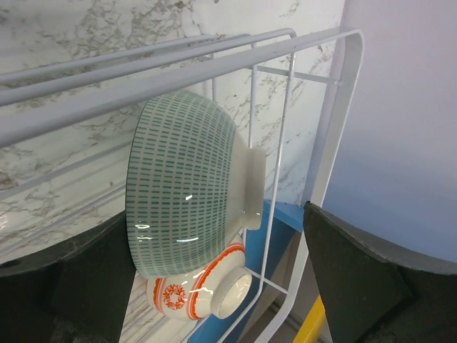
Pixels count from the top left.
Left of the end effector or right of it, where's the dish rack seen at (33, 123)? left
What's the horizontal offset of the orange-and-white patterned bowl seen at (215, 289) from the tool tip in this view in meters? left 0.008 m
